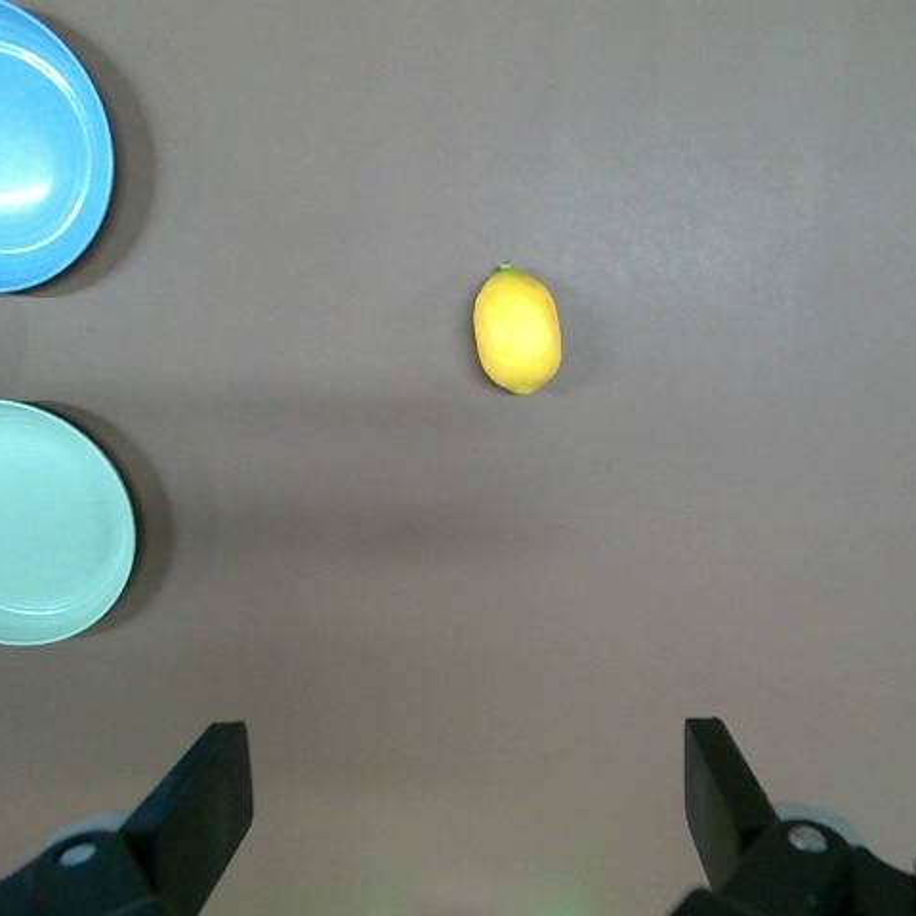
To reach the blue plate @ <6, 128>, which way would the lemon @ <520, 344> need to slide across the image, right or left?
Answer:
left
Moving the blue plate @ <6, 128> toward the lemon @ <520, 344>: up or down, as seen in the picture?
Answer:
down
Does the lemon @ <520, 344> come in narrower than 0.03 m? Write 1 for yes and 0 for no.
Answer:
0
